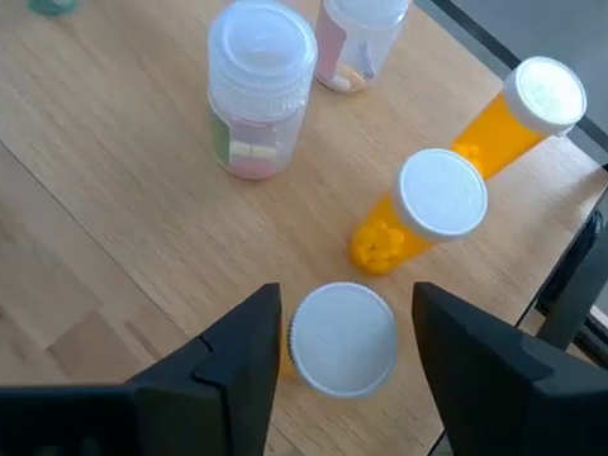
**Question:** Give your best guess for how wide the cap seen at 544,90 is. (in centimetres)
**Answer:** 2.7 cm.

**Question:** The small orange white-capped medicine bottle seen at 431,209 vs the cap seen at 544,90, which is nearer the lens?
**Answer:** The small orange white-capped medicine bottle.

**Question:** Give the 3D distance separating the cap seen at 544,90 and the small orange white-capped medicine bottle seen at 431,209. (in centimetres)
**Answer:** 6.4 cm.

